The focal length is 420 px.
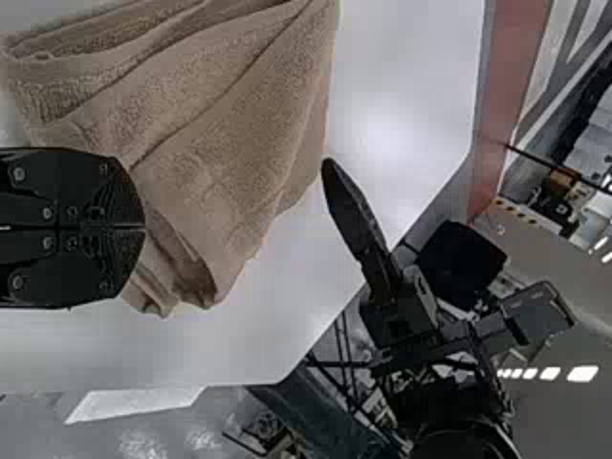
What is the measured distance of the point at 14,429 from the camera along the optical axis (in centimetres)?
125.1

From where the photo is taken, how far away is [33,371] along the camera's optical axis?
298mm

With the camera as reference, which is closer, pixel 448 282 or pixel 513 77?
pixel 513 77

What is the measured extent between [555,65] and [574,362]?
3.407 meters

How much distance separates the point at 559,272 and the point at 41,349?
5.899m

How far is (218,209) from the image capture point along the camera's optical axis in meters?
0.308

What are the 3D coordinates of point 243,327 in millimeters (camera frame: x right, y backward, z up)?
(-81, -530, -127)

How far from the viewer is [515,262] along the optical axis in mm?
5344

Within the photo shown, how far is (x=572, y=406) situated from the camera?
14.969 ft

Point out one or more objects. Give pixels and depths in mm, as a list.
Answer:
- towel (213,144): 288 mm

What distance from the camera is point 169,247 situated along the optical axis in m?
0.293

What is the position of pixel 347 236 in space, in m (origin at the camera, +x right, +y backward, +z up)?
(0.037, -0.385, -0.006)

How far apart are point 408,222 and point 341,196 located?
1.542ft

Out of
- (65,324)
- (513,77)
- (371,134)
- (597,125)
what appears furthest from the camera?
(597,125)

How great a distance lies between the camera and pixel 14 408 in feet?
3.962

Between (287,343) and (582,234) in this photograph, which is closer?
(287,343)

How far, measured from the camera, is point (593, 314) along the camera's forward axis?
489.3 centimetres

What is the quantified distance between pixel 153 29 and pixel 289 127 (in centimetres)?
12.2
